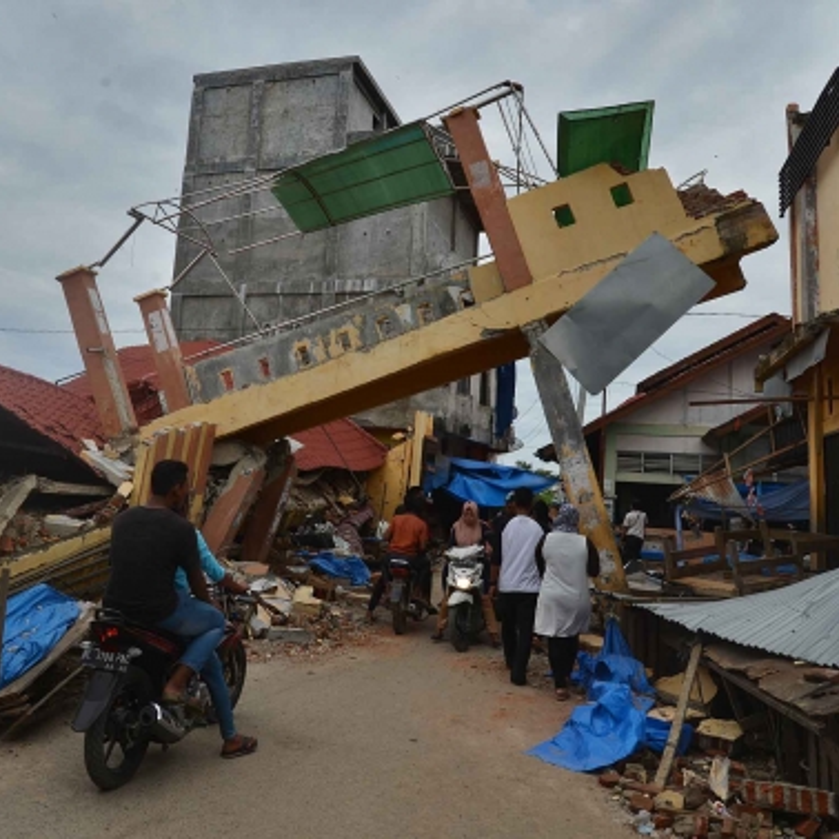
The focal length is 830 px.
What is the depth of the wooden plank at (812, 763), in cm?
419.5
